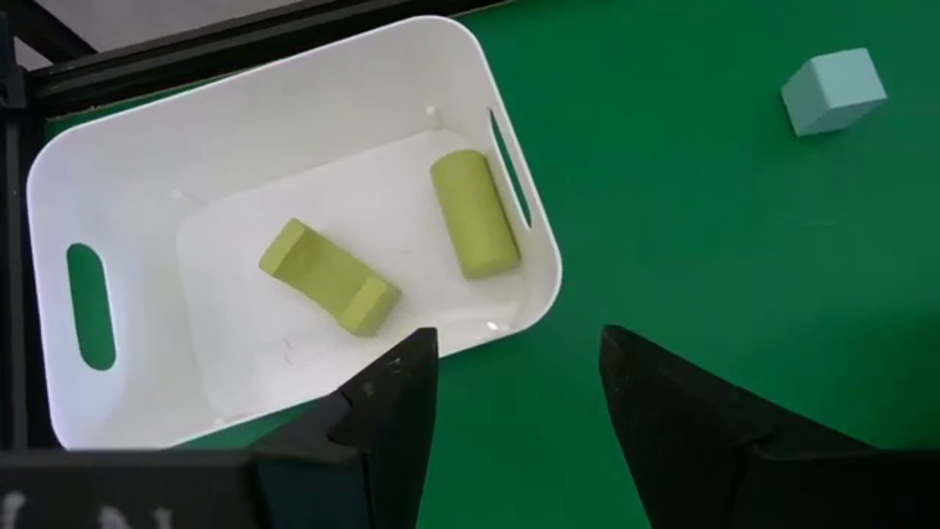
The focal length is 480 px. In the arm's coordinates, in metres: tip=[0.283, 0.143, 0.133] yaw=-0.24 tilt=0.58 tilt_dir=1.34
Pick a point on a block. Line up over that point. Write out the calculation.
Block: pixel (833, 90)
Spot straight below the gripper: (497, 368)
Gap right in the picture ≈ 0.170 m
Gap up in the picture ≈ 0.134 m
Picture right, in the arm's axes = (cos(yaw), sin(yaw)) = (cos(-0.24), sin(-0.24)) = (0.971, -0.238)
Picture up, in the arm's axes = (-sin(yaw), cos(yaw)) = (0.238, 0.971)
Move = gap right × picture right + gap up × picture up = 0.170 × (0.971, -0.238) + 0.134 × (0.238, 0.971) = (0.197, 0.090) m
Target = tip + move = (0.283, 0.143) + (0.197, 0.090) = (0.480, 0.233) m
Distance to move = √(0.197² + 0.090²) = 0.217 m
Lined up already (within 0.02 m)? 0.217 ≥ 0.02, so no
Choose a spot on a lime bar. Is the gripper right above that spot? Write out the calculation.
Lime bar: pixel (467, 197)
Spot straight below the gripper: (497, 368)
Gap right in the picture ≈ -0.014 m
Gap up in the picture ≈ 0.083 m
Picture right, in the arm's axes = (cos(yaw), sin(yaw)) = (cos(-0.24), sin(-0.24)) = (0.971, -0.238)
Picture up, in the arm's axes = (-sin(yaw), cos(yaw)) = (0.238, 0.971)
Move = gap right × picture right + gap up × picture up = -0.014 × (0.971, -0.238) + 0.083 × (0.238, 0.971) = (0.006, 0.084) m
Target = tip + move = (0.283, 0.143) + (0.006, 0.084) = (0.289, 0.227) m
Distance to move = √(0.006² + 0.084²) = 0.084 m
Lined up (within 0.02 m)? 0.084 ≥ 0.02, so no
